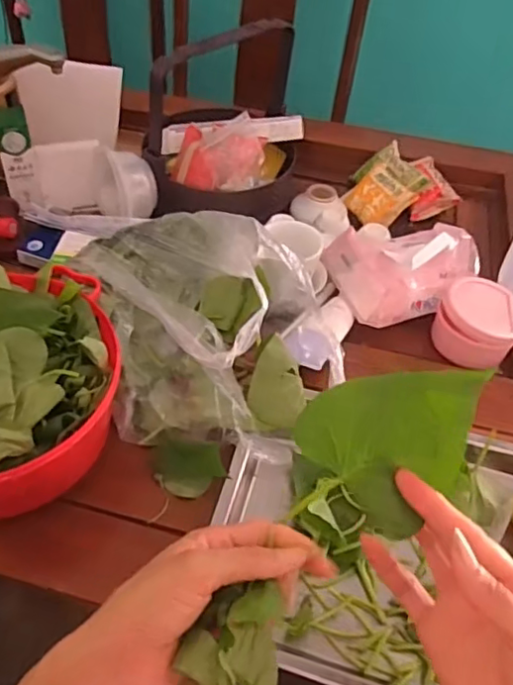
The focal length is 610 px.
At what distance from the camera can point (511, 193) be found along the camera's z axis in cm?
88.2

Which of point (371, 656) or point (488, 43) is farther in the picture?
point (488, 43)

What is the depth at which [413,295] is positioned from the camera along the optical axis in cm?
70.8

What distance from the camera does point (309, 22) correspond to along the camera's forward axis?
51.63 inches

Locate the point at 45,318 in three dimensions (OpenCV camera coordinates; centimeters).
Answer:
(-17.1, -2.0, 48.2)

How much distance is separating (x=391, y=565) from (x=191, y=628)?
0.132 metres

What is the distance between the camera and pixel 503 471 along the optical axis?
56.5cm

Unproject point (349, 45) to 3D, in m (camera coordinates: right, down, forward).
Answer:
(0.197, -0.640, 1.314)

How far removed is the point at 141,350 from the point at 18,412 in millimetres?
166

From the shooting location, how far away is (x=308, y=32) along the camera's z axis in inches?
52.12

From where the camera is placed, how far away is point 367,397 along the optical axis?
1.194 ft

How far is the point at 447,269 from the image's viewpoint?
0.737 meters

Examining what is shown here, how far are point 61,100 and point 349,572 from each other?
2.278 ft

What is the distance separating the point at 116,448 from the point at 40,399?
3.99 inches

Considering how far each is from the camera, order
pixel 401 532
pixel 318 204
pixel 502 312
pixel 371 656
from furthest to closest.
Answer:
pixel 318 204 > pixel 502 312 > pixel 371 656 > pixel 401 532

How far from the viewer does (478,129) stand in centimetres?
162.2

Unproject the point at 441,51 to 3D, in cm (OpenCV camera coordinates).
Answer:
(46.6, -73.8, 156.9)

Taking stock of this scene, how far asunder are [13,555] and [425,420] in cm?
34.3

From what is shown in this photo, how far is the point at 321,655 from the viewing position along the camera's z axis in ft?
1.481

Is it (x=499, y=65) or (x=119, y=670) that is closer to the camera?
(x=119, y=670)

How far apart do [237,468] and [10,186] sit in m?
0.516

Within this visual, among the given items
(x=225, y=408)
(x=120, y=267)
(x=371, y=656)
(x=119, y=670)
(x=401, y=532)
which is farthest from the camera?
(x=120, y=267)

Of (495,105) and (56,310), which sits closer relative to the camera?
(56,310)
